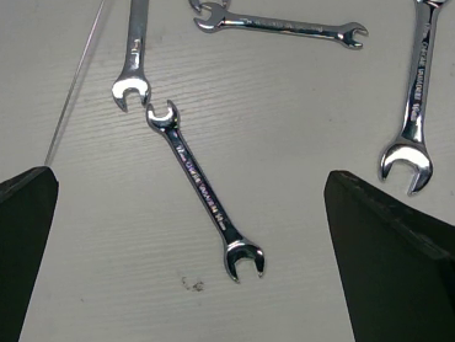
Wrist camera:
Suppose the long wrench located at (130,80) was the goal and the gripper had been traveling to the right as the camera sees it. Has it stopped short or overshot?
overshot

If a wipe transition reveals the image starting from the right edge, is the gripper revealed before or after the long wrench located at (130,80)?
before

Which has less clearance from the photo's top edge, the small silver wrench located at (224,19) or the long wrench located at (130,80)?
the small silver wrench

